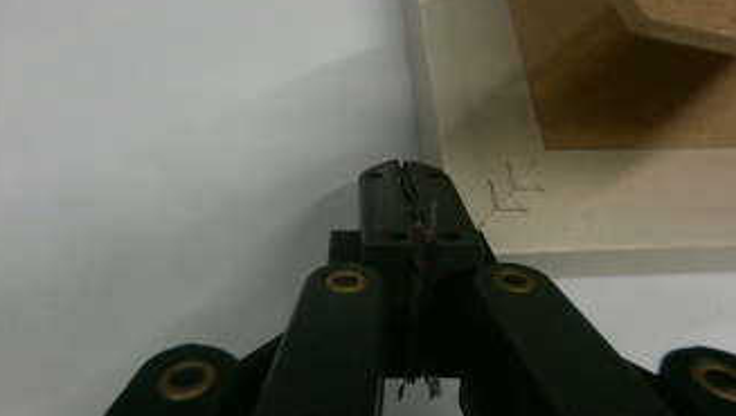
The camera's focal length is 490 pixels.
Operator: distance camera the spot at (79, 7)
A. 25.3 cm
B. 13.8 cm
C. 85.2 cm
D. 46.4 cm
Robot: B
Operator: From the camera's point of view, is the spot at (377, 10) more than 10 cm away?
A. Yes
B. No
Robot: A
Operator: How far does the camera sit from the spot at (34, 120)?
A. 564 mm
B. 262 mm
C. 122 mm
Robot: C
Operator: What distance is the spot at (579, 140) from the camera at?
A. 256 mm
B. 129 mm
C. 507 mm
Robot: B
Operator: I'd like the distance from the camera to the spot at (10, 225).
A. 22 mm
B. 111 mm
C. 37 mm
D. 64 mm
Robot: B
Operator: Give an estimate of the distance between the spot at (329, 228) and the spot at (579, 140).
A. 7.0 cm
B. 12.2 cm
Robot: A
